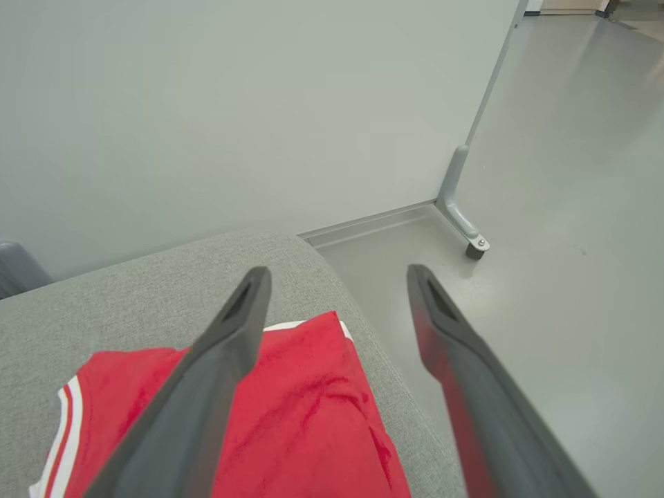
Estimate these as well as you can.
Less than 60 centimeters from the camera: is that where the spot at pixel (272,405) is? yes
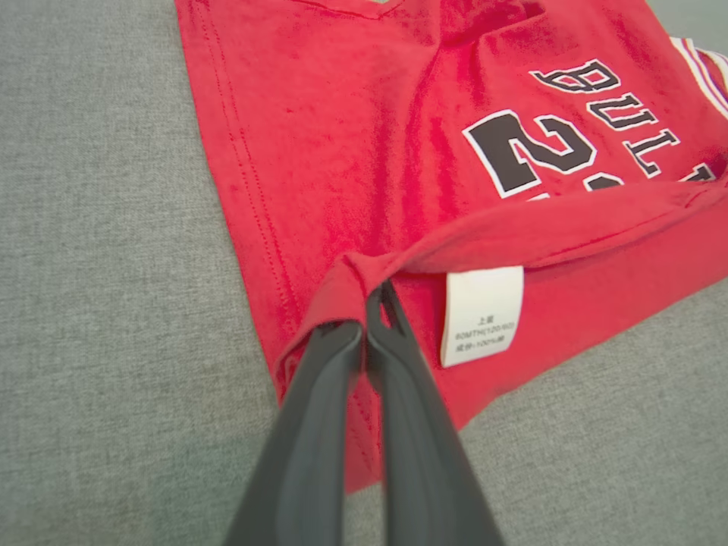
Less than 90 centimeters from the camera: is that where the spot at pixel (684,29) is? yes
